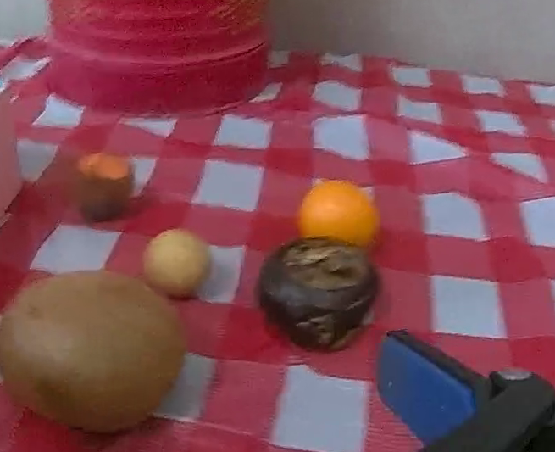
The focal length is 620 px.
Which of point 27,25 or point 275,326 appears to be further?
point 27,25

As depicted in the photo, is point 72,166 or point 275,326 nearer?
point 275,326

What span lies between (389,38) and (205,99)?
0.614ft

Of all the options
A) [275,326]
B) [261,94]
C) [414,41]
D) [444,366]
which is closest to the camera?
[444,366]

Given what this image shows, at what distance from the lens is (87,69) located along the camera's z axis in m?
0.36

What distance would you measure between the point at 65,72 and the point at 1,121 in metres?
0.12

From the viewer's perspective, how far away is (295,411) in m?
0.21

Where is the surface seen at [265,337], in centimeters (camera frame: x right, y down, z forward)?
(-0.4, 4.1, 23.3)

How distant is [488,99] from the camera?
1.393 ft

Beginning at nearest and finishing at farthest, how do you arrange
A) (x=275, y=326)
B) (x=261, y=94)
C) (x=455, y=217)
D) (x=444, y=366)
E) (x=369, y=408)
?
(x=444, y=366) → (x=369, y=408) → (x=275, y=326) → (x=455, y=217) → (x=261, y=94)

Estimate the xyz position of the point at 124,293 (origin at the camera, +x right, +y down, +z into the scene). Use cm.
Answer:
(-4.6, 2.1, 18.8)

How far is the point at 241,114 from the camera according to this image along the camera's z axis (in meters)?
0.38

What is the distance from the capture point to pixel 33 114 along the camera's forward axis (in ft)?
1.19

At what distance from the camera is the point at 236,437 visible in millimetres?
196

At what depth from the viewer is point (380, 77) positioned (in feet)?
1.43

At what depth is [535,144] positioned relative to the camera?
37.4 cm

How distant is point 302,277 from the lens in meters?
0.23

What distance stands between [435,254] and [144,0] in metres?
0.21

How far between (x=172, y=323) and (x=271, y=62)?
0.30 meters

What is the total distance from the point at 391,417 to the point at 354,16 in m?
0.35

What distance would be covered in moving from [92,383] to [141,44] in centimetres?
23.1

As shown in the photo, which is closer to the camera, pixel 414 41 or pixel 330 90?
pixel 330 90

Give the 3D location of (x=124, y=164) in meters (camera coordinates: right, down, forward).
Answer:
(-0.069, -0.028, 0.281)
